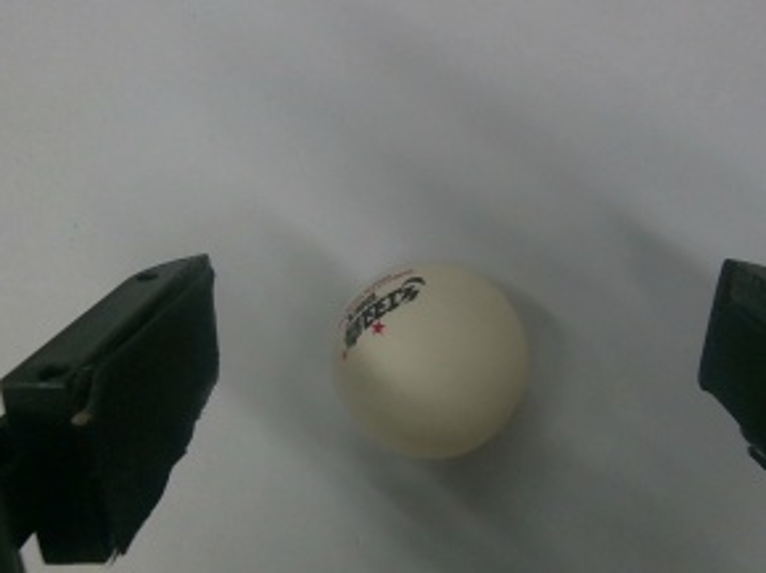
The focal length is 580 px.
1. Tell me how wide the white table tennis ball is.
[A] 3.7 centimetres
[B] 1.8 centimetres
[A]
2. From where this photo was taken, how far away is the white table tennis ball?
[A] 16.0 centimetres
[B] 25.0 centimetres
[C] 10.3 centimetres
[C]
